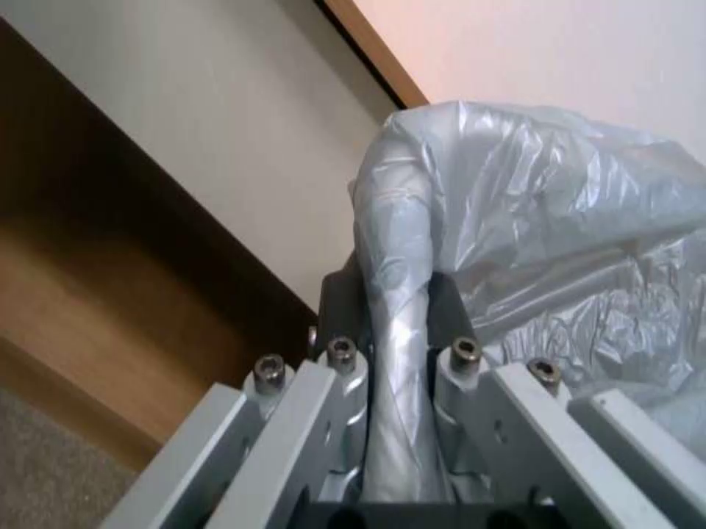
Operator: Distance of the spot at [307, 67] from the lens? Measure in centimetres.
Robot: Roughly 23.5 centimetres from the viewpoint.
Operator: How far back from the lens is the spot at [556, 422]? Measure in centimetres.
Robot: Estimated at 7.0 centimetres.
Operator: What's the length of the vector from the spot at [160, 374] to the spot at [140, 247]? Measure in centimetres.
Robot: 16.8 centimetres or so.
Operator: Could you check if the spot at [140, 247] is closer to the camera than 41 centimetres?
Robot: no
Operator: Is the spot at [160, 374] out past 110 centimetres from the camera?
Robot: no
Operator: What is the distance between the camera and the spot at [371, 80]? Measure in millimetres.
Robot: 234 millimetres.
